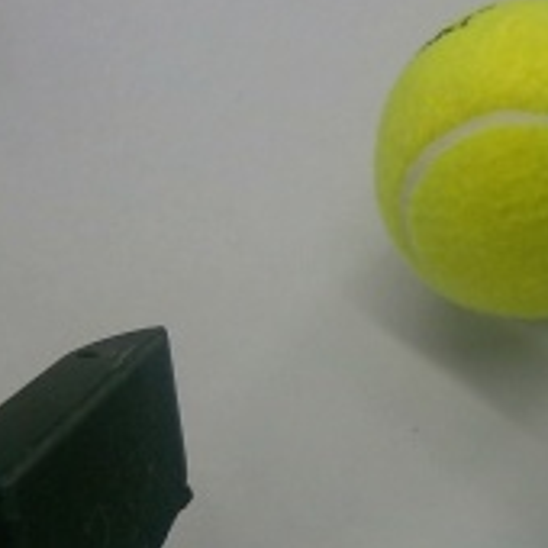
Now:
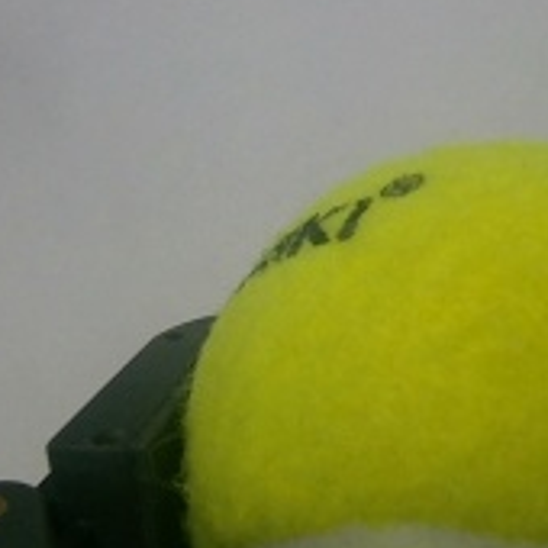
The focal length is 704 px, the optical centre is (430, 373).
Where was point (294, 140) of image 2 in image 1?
[191, 59]
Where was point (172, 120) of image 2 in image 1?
[97, 61]
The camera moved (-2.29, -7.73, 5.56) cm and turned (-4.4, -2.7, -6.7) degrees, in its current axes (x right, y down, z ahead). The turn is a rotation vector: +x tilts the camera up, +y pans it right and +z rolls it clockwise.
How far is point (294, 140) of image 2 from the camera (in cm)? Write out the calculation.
In image 1: (191, 59)
Lens distortion: small
With the camera's turn undone = (191, 59) rotated by (4.4, 2.7, 6.7) degrees = (261, -28)
Disparity in y = -28 - 140 = -168 px
Pixels from centre = -28 - 373 = -401 px
Depth = (focal length * move down - pixels from centre * move ahead) / disparity = (704 * (-7.73) - (-401) * 5.56) / (-168) = (-5441.92 - (-2229.56)) / (-168) = -3212.36 / (-168) = 19.1 cm
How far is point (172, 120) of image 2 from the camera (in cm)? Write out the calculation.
In image 1: (97, 61)
Lens distortion: small
With the camera's turn undone = (97, 61) rotated by (4.4, 2.7, 6.7) degrees = (167, -35)
Disparity in y = -35 - 120 = -155 px
Pixels from centre = -35 - 373 = -408 px
Depth = (focal length * move down - pixels from centre * move ahead) / disparity = (704 * (-7.73) - (-408) * 5.56) / (-155) = (-5441.92 - (-2268.48)) / (-155) = -3173.44 / (-155) = 20.5 cm
